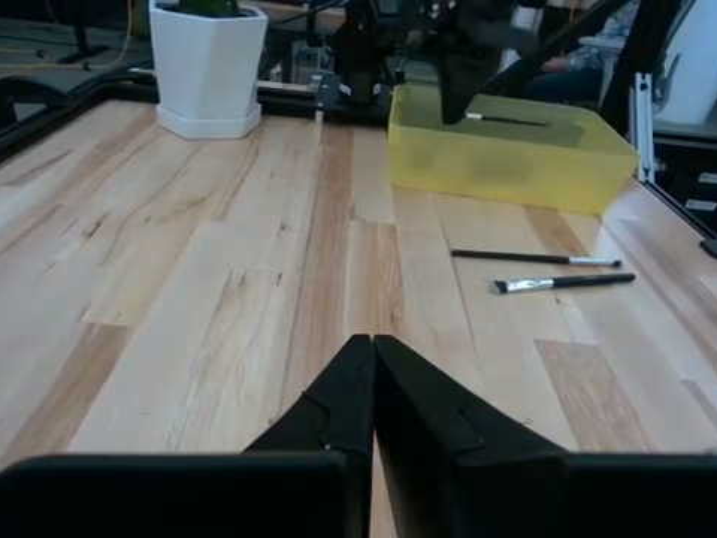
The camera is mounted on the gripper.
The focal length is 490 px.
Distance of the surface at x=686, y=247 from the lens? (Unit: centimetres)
Around 49 cm

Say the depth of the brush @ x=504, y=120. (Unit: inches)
Around 25 in

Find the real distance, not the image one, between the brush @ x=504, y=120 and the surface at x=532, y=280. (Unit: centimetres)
Around 31 cm

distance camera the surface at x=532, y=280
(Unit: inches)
Around 16 in

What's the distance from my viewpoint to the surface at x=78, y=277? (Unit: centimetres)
Around 34 cm

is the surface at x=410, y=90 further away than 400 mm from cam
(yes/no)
Yes

